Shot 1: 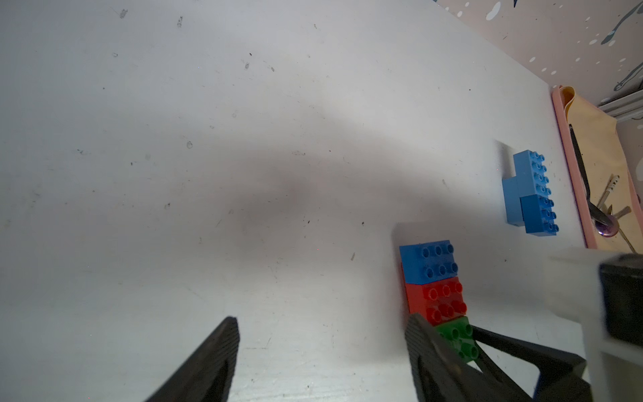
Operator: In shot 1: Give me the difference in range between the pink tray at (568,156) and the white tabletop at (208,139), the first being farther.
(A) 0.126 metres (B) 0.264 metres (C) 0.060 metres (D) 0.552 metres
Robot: (B) 0.264 metres
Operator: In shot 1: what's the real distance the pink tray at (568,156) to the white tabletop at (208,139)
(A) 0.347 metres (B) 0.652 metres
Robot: (B) 0.652 metres
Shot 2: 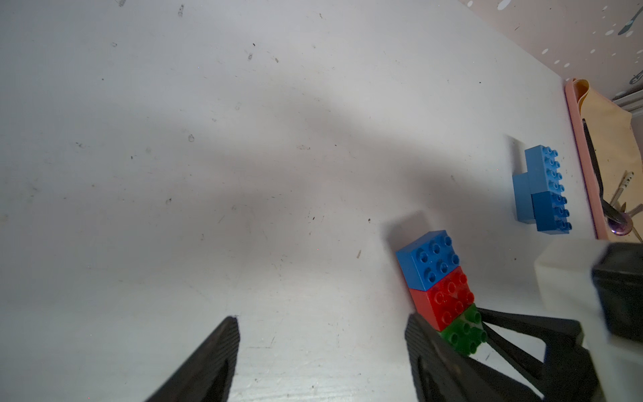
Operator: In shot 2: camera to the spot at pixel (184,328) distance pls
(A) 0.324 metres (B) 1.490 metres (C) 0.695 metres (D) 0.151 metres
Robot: (D) 0.151 metres
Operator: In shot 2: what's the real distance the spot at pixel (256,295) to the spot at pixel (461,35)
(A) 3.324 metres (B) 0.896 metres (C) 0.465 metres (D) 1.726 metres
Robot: (C) 0.465 metres
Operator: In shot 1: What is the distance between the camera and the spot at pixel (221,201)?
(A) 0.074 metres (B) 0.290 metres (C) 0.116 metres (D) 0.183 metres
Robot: (D) 0.183 metres
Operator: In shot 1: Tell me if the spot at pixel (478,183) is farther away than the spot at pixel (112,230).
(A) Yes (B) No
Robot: (A) Yes
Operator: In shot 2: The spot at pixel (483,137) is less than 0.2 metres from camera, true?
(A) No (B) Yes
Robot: (A) No
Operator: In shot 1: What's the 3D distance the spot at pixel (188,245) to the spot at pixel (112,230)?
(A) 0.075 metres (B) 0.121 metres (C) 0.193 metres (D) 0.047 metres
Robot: (D) 0.047 metres
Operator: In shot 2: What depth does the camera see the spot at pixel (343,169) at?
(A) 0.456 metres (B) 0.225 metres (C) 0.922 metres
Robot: (B) 0.225 metres
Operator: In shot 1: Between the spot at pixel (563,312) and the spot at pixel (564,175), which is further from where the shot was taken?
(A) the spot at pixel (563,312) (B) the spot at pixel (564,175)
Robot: (B) the spot at pixel (564,175)
